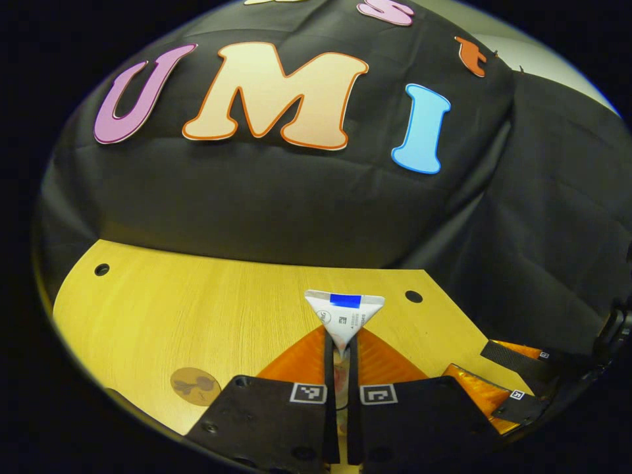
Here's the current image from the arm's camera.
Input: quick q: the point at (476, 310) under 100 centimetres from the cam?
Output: yes
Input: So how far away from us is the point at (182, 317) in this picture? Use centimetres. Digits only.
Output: 34.6
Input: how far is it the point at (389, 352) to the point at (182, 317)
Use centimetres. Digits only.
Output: 42.4
